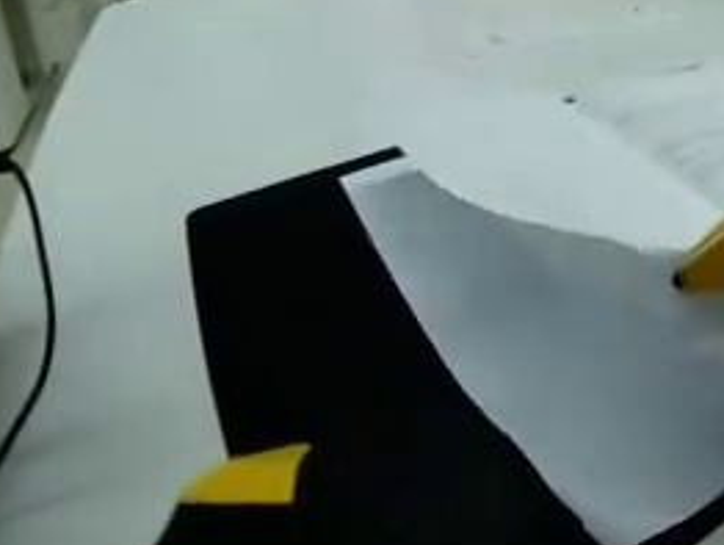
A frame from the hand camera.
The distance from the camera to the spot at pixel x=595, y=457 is 22 cm.
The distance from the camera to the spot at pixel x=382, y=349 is 28 cm.
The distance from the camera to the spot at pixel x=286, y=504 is 10 cm.
